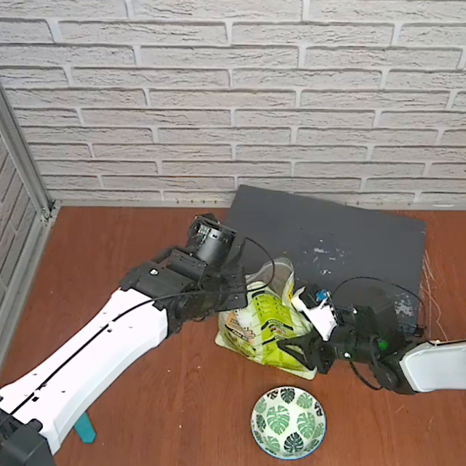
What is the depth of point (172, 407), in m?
0.916
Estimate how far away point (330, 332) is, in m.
0.864
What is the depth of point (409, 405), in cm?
92.3
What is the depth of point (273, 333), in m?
0.909
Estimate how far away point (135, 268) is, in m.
0.594
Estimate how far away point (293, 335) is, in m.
0.883
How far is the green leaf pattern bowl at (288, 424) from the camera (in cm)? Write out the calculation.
Opposite edges: (250, 424), (327, 424)
Actual size ≈ 13.0 cm
Size in the image = 327 - 250 = 77 px
Focal length ≈ 510 px
Distance = focal length · actual size / size in the image = 510 · 13.0 / 77 = 86.1 cm
